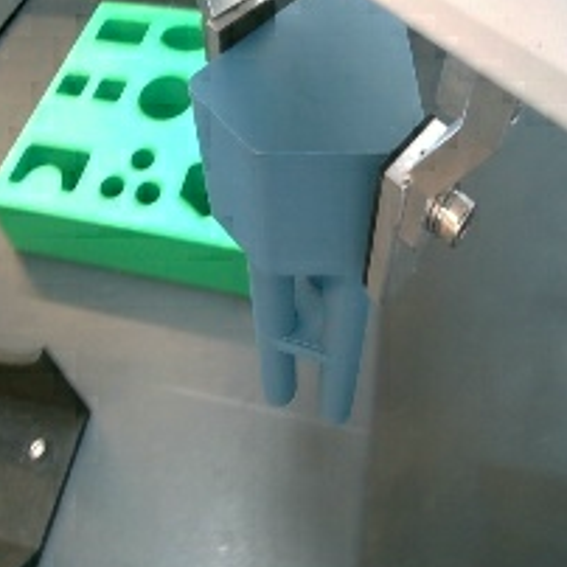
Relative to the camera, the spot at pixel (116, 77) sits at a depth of 0.428 metres.
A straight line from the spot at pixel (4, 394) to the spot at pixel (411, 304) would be 0.308 metres long.
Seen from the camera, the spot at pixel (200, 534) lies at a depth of 0.292 metres.
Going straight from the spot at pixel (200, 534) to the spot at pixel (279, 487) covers 0.057 metres.
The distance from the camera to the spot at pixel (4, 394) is 0.328 metres.
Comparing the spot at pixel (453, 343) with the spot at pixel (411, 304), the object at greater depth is the spot at pixel (411, 304).
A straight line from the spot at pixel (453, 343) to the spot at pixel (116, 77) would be 0.359 metres long.
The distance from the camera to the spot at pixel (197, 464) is 0.312 metres.
